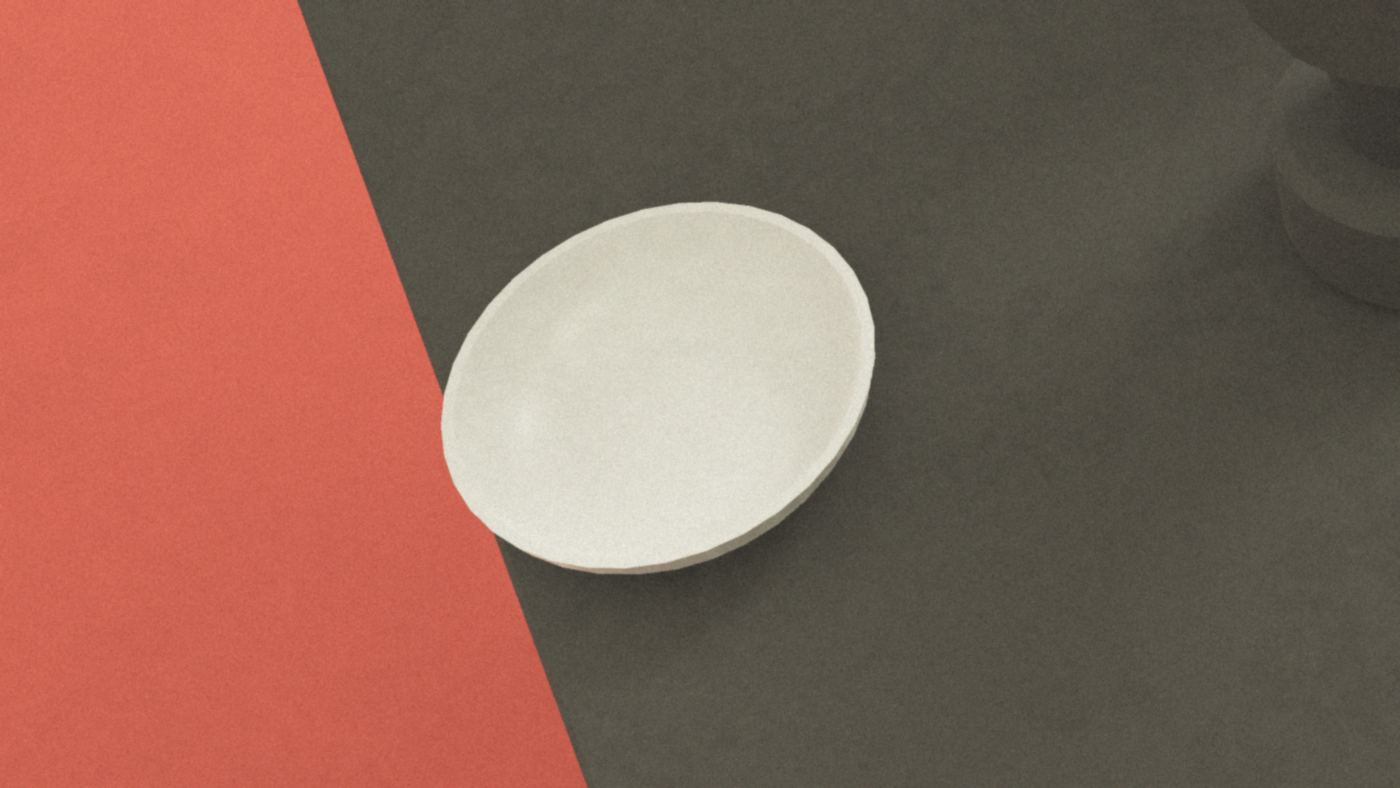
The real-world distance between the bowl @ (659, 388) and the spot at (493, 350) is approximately 4.3 centimeters.
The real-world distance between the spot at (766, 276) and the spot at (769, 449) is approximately 4.8 centimeters.
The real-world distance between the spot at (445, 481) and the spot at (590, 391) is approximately 101.3 centimeters.
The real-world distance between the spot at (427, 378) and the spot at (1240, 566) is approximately 117.7 centimeters.
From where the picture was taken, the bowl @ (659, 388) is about 68.5 centimeters away.
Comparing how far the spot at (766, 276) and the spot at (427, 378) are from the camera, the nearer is the spot at (766, 276).
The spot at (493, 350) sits 68.7 centimeters from the camera.
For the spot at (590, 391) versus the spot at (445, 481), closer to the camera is the spot at (590, 391).
